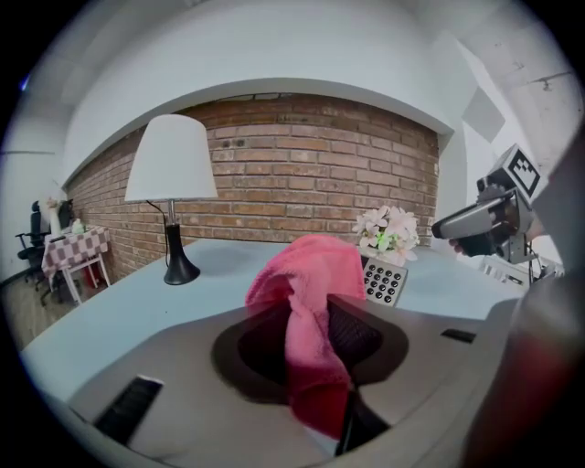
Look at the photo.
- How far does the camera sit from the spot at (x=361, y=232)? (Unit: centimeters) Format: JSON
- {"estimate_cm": 35.4}
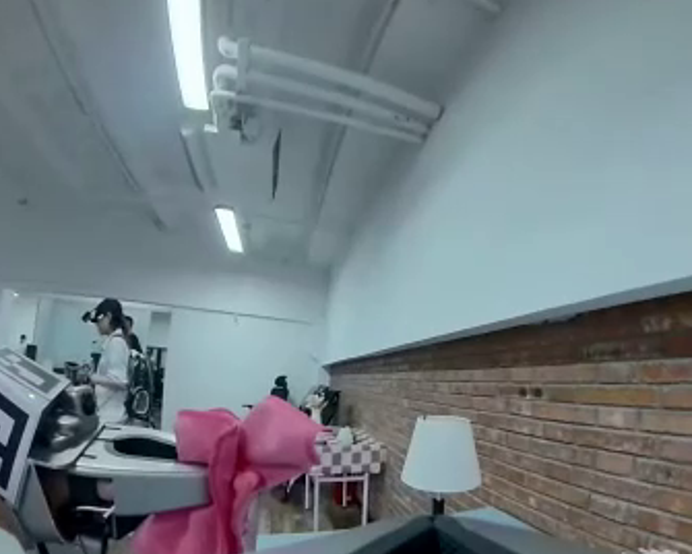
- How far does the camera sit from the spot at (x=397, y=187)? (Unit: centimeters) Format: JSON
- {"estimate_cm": 230.5}
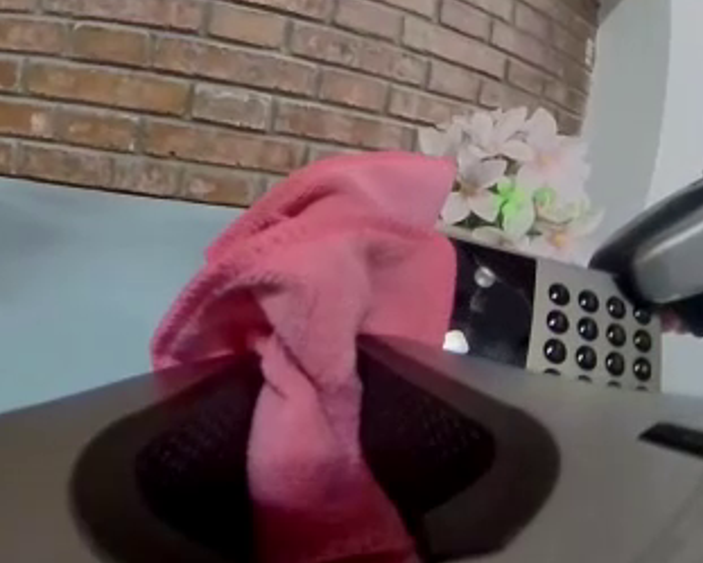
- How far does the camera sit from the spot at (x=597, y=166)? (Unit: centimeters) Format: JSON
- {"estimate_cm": 68.2}
